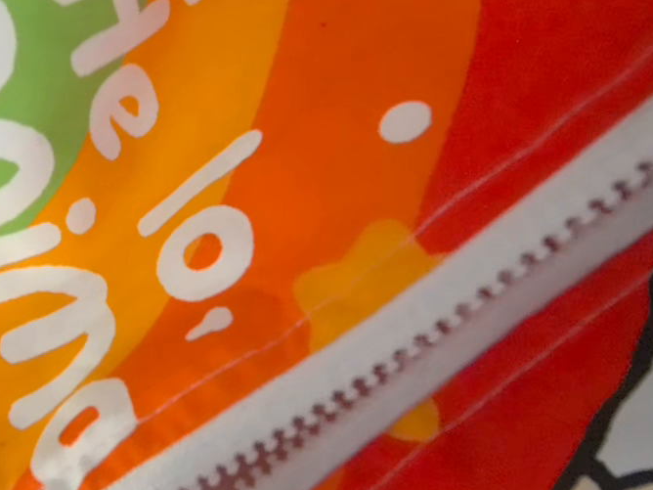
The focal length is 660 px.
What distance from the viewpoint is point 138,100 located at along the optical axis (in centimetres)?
12.5

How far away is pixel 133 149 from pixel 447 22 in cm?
6.3

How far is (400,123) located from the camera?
140mm

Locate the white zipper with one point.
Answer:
[484,310]

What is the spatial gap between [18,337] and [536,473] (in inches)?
3.79

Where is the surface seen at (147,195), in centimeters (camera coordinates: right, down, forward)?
(-3.6, -1.0, 12.9)

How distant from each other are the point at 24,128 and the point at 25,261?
0.079 ft

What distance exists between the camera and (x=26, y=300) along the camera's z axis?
0.116 m

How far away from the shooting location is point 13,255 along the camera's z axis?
4.43 inches

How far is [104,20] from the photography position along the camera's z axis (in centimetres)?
11.4

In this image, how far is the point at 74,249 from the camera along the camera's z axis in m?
0.120

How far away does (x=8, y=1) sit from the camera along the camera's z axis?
0.321 ft

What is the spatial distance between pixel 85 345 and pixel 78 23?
0.058 meters

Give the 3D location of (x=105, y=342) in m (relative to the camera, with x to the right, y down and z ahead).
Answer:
(-0.044, 0.018, 0.126)

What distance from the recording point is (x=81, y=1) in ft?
0.357
